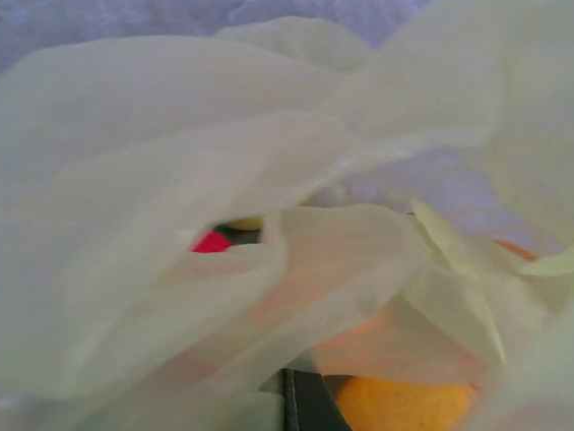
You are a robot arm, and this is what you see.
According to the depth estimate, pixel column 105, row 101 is two hundred twenty-six millimetres from the camera.
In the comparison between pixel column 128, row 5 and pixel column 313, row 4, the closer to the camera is pixel column 128, row 5.
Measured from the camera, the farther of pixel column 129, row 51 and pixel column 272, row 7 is pixel column 272, row 7.
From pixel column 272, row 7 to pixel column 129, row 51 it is one hundred forty-one millimetres.
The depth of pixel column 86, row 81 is two hundred twenty-five millimetres.
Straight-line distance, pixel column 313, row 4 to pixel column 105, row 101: two hundred twenty-six millimetres.
